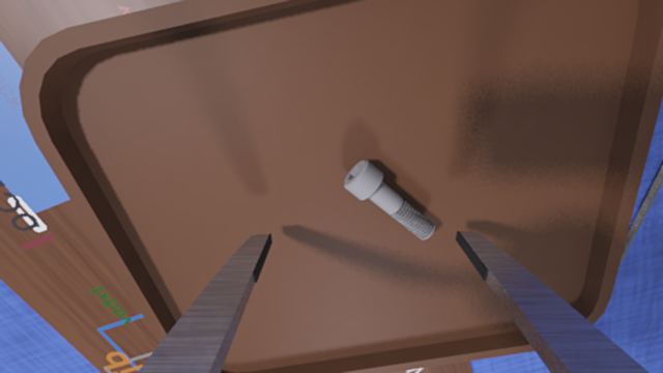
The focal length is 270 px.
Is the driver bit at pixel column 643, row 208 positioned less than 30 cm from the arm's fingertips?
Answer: Yes.
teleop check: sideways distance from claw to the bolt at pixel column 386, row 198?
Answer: 1 cm right, more or less.
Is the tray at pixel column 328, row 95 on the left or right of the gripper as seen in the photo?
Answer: Hmm, left.
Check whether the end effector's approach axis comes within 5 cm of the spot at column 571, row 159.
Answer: No.
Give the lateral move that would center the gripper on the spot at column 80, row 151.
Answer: My estimate is 13 cm left.
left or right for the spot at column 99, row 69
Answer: Should be left.
